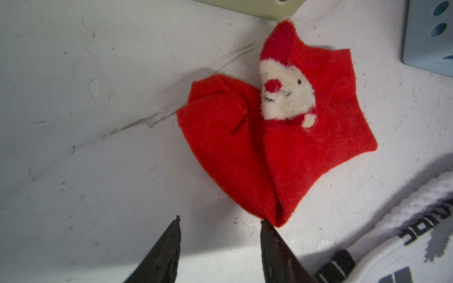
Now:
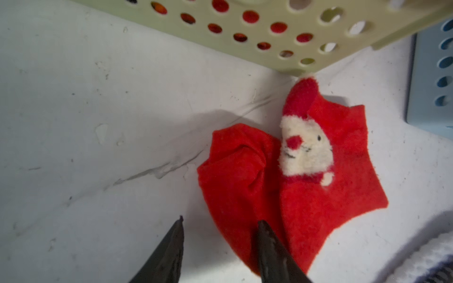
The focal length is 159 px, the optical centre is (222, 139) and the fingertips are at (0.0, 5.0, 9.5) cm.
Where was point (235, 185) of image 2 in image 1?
[216, 130]
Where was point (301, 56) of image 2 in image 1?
out of view
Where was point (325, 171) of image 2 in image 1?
[306, 112]
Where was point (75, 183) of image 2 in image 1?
[75, 134]
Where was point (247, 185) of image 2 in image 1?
[229, 130]
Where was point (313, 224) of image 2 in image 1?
[298, 166]
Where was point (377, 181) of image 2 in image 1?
[365, 124]
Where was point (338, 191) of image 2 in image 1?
[322, 134]
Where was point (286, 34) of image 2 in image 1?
out of view
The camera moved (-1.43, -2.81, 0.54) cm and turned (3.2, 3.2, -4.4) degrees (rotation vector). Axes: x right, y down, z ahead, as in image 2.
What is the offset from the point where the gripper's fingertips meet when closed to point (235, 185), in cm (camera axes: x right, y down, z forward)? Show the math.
Same point in image 1: (216, 130)
Lens distortion: small
Without the rotation = (216, 130) rotated by (-3.2, -3.2, 4.4) degrees = (207, 138)
Disparity in y = 138 - 185 = -47 px
Pixels from centre = 138 - 139 = -1 px
Depth = (focal length * move down - pixels from centre * move ahead) / disparity = (159 * (-2.81) - (-1) * 0.54) / (-47) = (-446.79 - (-0.54)) / (-47) = -446.25 / (-47) = 9.5 cm
Right of the camera ~ 0.7 cm
Down from the camera ~ 2.6 cm
Offset = (right, down, depth) - fingertips = (0.7, 2.6, 9.5) - (0.0, 5.0, 9.5) = (0.7, -2.4, 0.0) cm
Would the fingertips close on that exact spot? no
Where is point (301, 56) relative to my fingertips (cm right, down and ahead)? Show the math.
Same point in image 1: out of view, so can't triangulate
Depth by eye ~ 9.3 cm
Right of the camera ~ 4.6 cm
Down from the camera ~ -4.5 cm
Offset = (right, down, depth) - fingertips = (4.6, -4.5, 9.3) - (0.0, 5.0, 9.5) = (4.6, -9.5, -0.2) cm
Would the fingertips close on that exact spot? no
